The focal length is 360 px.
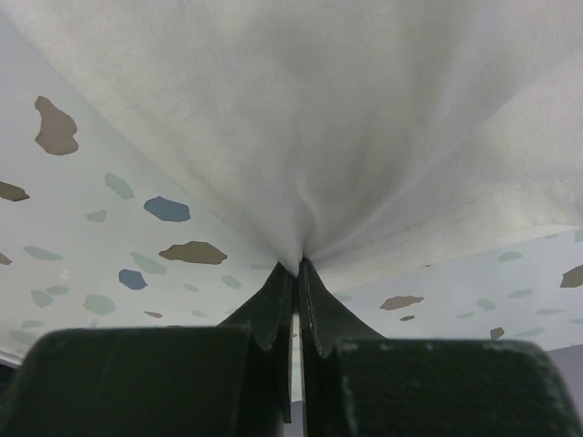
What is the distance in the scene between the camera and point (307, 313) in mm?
89

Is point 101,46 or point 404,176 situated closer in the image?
point 101,46

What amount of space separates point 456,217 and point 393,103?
56mm

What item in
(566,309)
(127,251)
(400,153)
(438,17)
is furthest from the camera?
(566,309)

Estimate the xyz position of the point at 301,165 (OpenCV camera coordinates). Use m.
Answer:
(0.001, -0.019, 0.115)

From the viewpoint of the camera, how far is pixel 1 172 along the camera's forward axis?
0.114 meters

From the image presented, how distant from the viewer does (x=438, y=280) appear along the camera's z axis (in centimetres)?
16.3

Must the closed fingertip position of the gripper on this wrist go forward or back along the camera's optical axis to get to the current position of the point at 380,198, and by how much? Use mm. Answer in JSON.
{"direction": "back", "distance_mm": 27}

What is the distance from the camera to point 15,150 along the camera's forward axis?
108 mm

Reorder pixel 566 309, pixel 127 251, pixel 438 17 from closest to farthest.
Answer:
pixel 438 17 < pixel 127 251 < pixel 566 309

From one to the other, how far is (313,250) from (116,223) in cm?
7.5

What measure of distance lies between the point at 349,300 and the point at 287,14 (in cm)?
13.0

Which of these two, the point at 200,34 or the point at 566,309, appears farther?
the point at 566,309

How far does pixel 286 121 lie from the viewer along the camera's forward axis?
10.4cm

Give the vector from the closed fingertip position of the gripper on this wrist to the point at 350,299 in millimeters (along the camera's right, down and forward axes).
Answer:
(26, 19, 25)

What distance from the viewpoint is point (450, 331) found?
0.201 metres

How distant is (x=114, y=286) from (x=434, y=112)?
0.150 m

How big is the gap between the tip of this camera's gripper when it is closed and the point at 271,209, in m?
0.033

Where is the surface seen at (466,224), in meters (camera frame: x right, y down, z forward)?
(0.063, 0.000, 0.134)

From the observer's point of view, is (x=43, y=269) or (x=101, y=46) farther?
(x=43, y=269)

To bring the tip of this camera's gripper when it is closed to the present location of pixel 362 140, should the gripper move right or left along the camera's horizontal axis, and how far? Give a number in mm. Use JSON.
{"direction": "right", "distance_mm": 21}

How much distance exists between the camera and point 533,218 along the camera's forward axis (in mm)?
129

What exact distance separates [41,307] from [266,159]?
0.145m

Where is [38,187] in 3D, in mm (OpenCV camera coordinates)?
(-87, -12, 119)

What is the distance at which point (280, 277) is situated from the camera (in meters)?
0.119

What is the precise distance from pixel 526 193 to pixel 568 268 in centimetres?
6.1

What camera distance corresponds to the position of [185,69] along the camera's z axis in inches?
3.62
